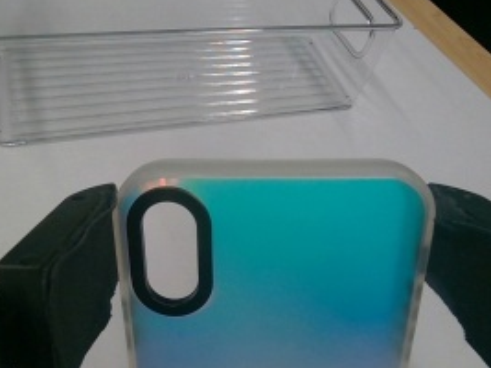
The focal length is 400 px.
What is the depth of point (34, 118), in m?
0.250
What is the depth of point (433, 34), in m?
0.442
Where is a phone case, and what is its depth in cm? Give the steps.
Position in the image: (285, 330)
Opposite edges: (122, 281), (422, 281)
Apparent size = 422 - 122 = 300 px
True size: about 6.2 cm
Distance from the camera = focal length * true size / apparent size = 400 * 6.2 / 300 = 8.3 cm
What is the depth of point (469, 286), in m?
0.075
